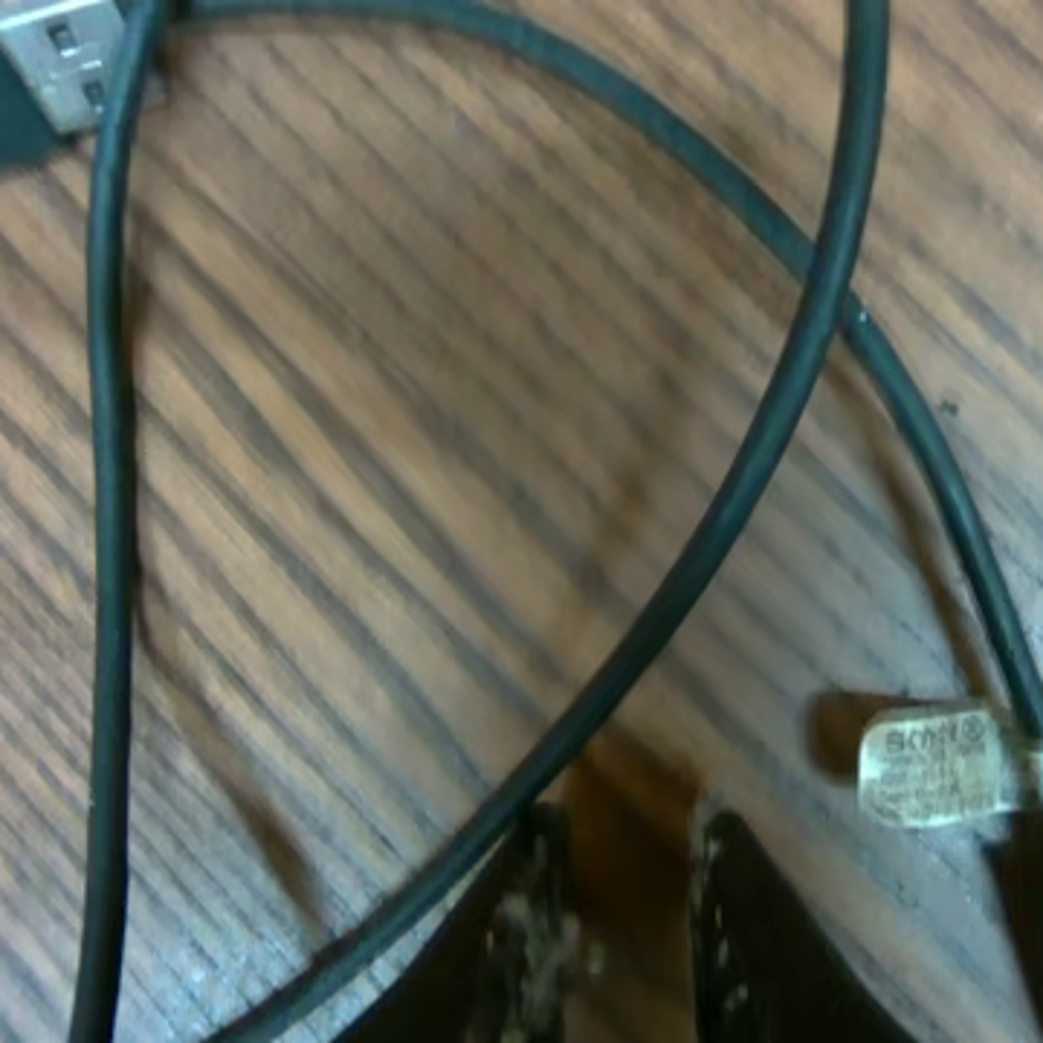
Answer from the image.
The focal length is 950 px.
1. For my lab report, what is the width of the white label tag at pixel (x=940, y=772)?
about 0.016 meters
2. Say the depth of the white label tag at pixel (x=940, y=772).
about 0.096 meters
